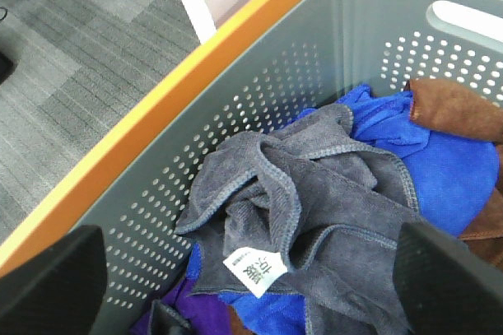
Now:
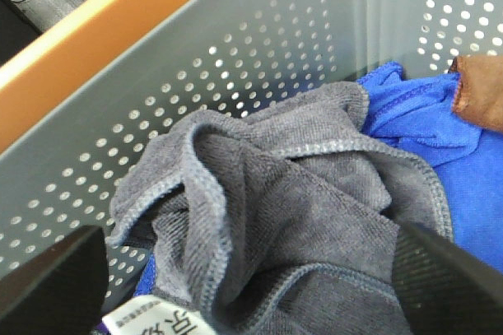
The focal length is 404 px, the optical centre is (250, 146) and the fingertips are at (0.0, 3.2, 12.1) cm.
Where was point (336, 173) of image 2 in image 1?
[340, 167]
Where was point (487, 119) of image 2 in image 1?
[433, 124]
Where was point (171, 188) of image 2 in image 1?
[242, 184]
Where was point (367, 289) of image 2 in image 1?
[368, 239]
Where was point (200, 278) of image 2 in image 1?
[281, 231]
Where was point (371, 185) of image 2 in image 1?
[364, 173]
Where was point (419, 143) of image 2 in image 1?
[389, 143]
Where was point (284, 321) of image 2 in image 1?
[316, 265]
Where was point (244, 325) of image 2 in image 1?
[298, 265]
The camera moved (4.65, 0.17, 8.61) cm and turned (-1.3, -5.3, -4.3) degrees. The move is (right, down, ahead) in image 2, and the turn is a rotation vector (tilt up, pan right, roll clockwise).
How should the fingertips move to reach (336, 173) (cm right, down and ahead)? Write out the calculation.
Same point in image 1: (340, 167)
Lens distortion: small
Corrected for the turn = (340, 167) rotated by (1.3, 5.3, 4.3) degrees = (378, 167)
Disparity in x = 378 - 336 = 42 px
Pixels from centre = 378 - 250 = 128 px
Depth = (focal length * move right - pixels from centre * move ahead) / disparity = (404 * 4.65 - 128 * 8.61) / 42 = (1878.6 - 1102.08) / 42 = 776.52 / 42 = 18.5 cm
Right of the camera = (x - centre x) * depth / focal length = (336 - 250) * 18.5 / 404 = 3.9 cm
Down from the camera = (y - centre y) * depth / focal length = (173 - 146) * 18.5 / 404 = 1.2 cm
Offset = (right, down, depth) - fingertips = (3.9, 1.2, 18.5) - (0.0, 3.2, 12.1) = (3.9, -2.0, 6.4) cm
Is that point where the fingertips would close? no
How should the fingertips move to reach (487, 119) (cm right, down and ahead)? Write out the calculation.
Same point in image 1: (433, 124)
Lens distortion: small
Corrected for the turn = (433, 124) rotated by (1.3, 5.3, 4.3) degrees = (482, 129)
Disparity in y = 129 - 119 = 10 px
Pixels from centre = 129 - 146 = -17 px
Depth = (focal length * move down - pixels from centre * move ahead) / disparity = (404 * 0.17 - (-17) * 8.61) / 10 = (68.68 - (-146.37)) / 10 = 215.05 / 10 = 21.5 cm
Right of the camera = (x - centre x) * depth / focal length = (487 - 250) * 21.5 / 404 = 12.6 cm
Down from the camera = (y - centre y) * depth / focal length = (119 - 146) * 21.5 / 404 = -1.4 cm
Offset = (right, down, depth) - fingertips = (12.6, -1.4, 21.5) - (0.0, 3.2, 12.1) = (12.6, -4.6, 9.4) cm
Is that point where the fingertips would close? no
